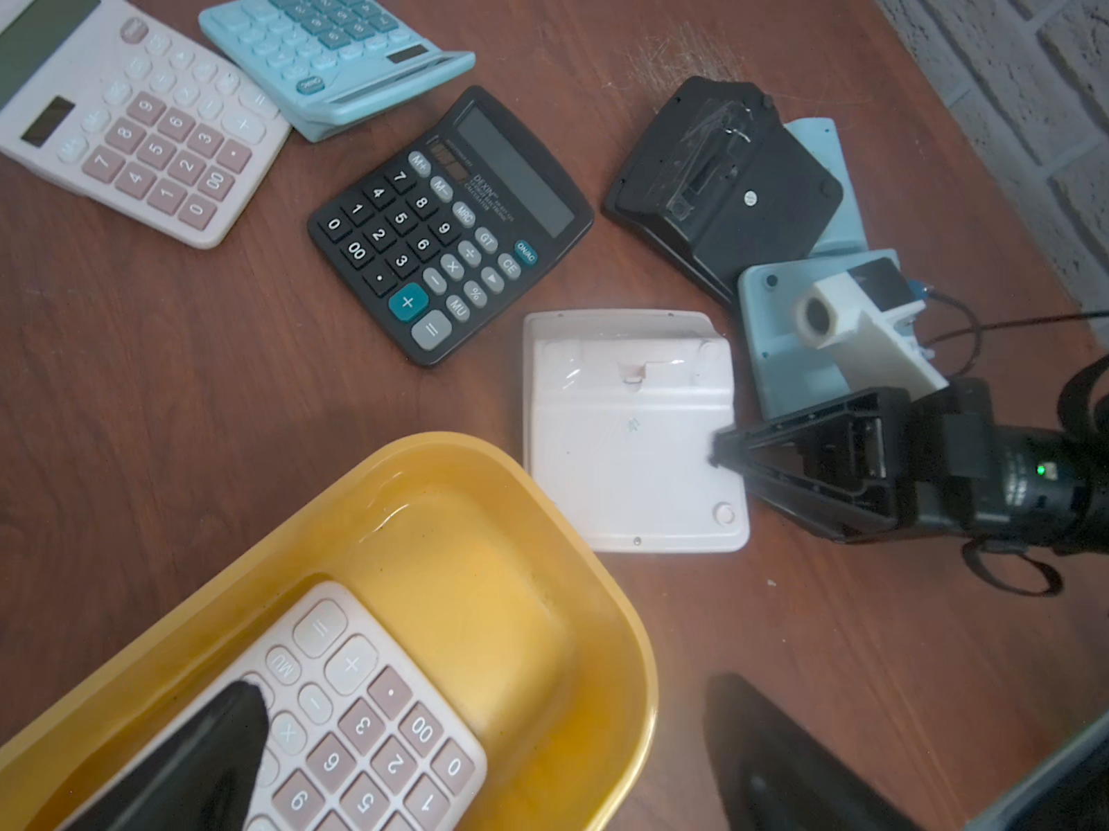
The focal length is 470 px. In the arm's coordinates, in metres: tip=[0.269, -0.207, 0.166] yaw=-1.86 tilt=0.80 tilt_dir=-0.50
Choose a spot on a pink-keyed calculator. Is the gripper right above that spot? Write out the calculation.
Pink-keyed calculator: at (366, 726)
Spot straight below the gripper: (424, 629)
Offset right in the image ≈ -0.026 m
Offset up in the image ≈ -0.036 m
Image right, in the arm's axes = (cos(yaw), sin(yaw)) = (cos(-1.86), sin(-1.86)) = (-0.285, -0.958)
Image up, in the arm's axes = (-sin(yaw), cos(yaw)) = (0.958, -0.285)
Move = offset right × image right + offset up × image up = -0.026 × (-0.285, -0.958) + (-0.036) × (0.958, -0.285) = (-0.027, 0.035) m
New position = tip + move = (0.269, -0.207) + (-0.027, 0.035) = (0.242, -0.172) m
Distance to move = √((-0.027)² + 0.035²) = 0.044 m
Lined up (within 0.02 m)? 0.044 ≥ 0.02, so no
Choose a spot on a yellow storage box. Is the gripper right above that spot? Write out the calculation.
Yellow storage box: at (482, 575)
Spot straight below the gripper: (424, 629)
Offset right in the image ≈ 0.030 m
Offset up in the image ≈ 0.025 m
Image right, in the arm's axes = (cos(yaw), sin(yaw)) = (cos(-1.86), sin(-1.86)) = (-0.285, -0.958)
Image up, in the arm's axes = (-sin(yaw), cos(yaw)) = (0.958, -0.285)
Move = offset right × image right + offset up × image up = 0.030 × (-0.285, -0.958) + 0.025 × (0.958, -0.285) = (0.015, -0.036) m
New position = tip + move = (0.269, -0.207) + (0.015, -0.036) = (0.284, -0.243) m
Distance to move = √(0.015² + (-0.036)²) = 0.039 m
Lined up (within 0.02 m)? 0.039 ≥ 0.02, so no
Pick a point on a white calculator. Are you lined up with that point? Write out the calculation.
White calculator: at (626, 447)
Spot straight below the gripper: (424, 629)
Offset right in the image ≈ 0.107 m
Offset up in the image ≈ 0.088 m
Image right, in the arm's axes = (cos(yaw), sin(yaw)) = (cos(-1.86), sin(-1.86)) = (-0.285, -0.958)
Image up, in the arm's axes = (-sin(yaw), cos(yaw)) = (0.958, -0.285)
Move = offset right × image right + offset up × image up = 0.107 × (-0.285, -0.958) + 0.088 × (0.958, -0.285) = (0.054, -0.128) m
New position = tip + move = (0.269, -0.207) + (0.054, -0.128) = (0.323, -0.335) m
Distance to move = √(0.054² + (-0.128)²) = 0.139 m
Lined up (within 0.02 m)? 0.139 ≥ 0.02, so no
